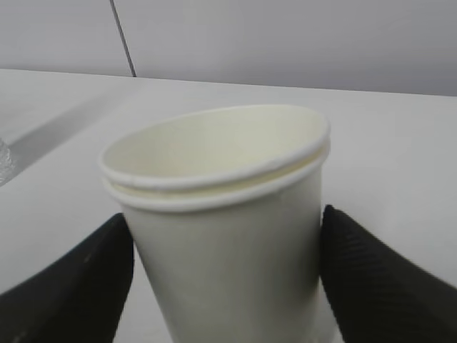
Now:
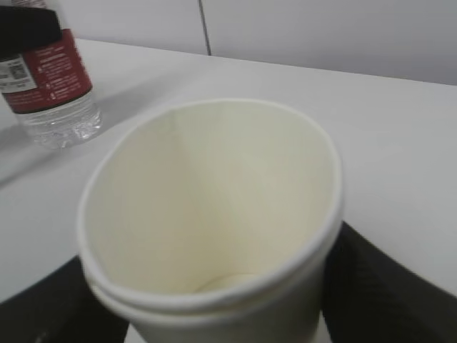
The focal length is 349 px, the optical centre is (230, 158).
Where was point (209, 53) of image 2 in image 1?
[133, 75]
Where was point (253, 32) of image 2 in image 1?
[173, 53]
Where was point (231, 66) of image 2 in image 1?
[154, 86]
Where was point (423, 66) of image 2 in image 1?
[324, 75]
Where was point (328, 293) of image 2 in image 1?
on the gripper
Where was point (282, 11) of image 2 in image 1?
[196, 32]
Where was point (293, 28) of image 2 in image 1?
[208, 48]
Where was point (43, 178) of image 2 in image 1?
out of view
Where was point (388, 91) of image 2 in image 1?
[295, 101]
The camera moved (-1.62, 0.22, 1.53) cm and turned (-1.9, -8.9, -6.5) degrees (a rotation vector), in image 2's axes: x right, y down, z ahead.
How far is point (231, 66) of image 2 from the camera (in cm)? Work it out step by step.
Same point in image 1: (154, 86)
Lens distortion: small
Corrected for the turn = (154, 86) rotated by (1.9, 8.9, 6.5) degrees = (218, 70)
Disparity in x = 218 - 231 = -13 px
Pixels from centre = 218 - 230 = -12 px
Depth = (focal length * move right - pixels from centre * move ahead) / disparity = (349 * (-1.62) - (-12) * 1.53) / (-13) = (-565.38 - (-18.36)) / (-13) = -547.02 / (-13) = 42.1 cm
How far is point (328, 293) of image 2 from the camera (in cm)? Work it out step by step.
Same point in image 1: it moves with the camera, so can't triangulate
Estimated depth: about 10.3 cm
